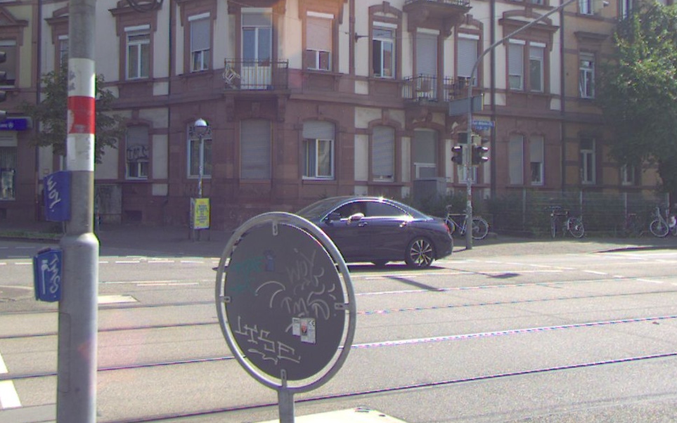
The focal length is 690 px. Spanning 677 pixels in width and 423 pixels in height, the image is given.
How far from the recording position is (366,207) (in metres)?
15.1

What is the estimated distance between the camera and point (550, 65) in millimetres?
30954

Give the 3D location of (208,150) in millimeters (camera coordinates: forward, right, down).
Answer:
(24063, -4601, -2093)

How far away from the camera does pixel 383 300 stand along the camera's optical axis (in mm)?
9903

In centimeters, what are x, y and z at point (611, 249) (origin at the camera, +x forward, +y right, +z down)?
(2008, 726, 95)

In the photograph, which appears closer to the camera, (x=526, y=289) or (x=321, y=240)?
(x=526, y=289)

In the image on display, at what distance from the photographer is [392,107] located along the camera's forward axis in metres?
26.7

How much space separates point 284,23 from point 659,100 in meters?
13.6

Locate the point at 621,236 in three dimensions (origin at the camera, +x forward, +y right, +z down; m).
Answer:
(23.99, 9.00, 0.71)

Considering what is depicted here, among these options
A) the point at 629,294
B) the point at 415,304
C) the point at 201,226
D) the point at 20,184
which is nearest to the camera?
the point at 415,304

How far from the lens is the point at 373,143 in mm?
26532

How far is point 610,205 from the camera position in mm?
26391

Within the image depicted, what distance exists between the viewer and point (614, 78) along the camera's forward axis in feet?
90.0

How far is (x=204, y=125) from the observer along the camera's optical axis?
24400 millimetres

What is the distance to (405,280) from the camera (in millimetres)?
12001

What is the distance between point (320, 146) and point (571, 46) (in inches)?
526

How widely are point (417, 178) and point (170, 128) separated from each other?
30.5 feet

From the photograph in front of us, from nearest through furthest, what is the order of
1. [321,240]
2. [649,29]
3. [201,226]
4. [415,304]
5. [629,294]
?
[415,304], [629,294], [321,240], [201,226], [649,29]

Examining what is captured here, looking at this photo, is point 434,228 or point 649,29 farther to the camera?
point 649,29

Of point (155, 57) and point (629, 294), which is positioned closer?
point (629, 294)

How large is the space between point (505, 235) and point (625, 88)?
9967mm

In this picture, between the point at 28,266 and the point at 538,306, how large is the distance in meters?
9.65

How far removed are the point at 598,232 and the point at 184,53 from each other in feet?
51.6
